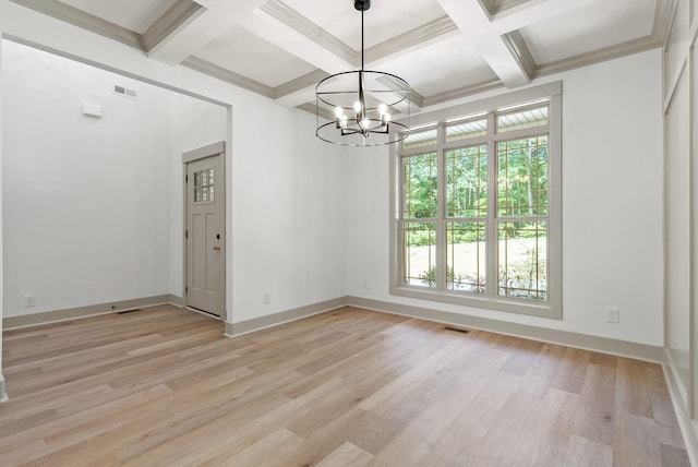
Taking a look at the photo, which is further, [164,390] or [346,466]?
[164,390]

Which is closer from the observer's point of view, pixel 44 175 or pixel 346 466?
pixel 346 466

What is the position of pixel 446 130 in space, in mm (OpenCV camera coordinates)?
(1246, -1316, 4441)

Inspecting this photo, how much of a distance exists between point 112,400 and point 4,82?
412cm

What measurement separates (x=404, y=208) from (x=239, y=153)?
7.51 feet

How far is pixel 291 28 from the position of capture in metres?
2.74

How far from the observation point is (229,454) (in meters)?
1.83

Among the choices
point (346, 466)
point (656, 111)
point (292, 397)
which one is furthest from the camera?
point (656, 111)

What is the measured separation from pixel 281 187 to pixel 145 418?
2.89m

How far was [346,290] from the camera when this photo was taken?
17.7ft

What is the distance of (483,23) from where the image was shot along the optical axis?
259 centimetres

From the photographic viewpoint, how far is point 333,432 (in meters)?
2.03

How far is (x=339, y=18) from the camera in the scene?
9.15ft

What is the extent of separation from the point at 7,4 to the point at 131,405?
9.47 feet

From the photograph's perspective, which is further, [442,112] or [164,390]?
[442,112]

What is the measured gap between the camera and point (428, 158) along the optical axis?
463 centimetres

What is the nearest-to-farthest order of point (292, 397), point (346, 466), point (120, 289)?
point (346, 466) < point (292, 397) < point (120, 289)

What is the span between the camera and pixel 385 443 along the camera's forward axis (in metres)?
1.93

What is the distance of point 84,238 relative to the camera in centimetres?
468

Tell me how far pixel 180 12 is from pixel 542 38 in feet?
9.94

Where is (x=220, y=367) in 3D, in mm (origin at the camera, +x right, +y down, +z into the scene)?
(-1099, 1146, 2984)

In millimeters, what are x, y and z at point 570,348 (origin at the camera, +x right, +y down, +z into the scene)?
(2165, 1122, 3395)

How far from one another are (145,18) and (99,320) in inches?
143
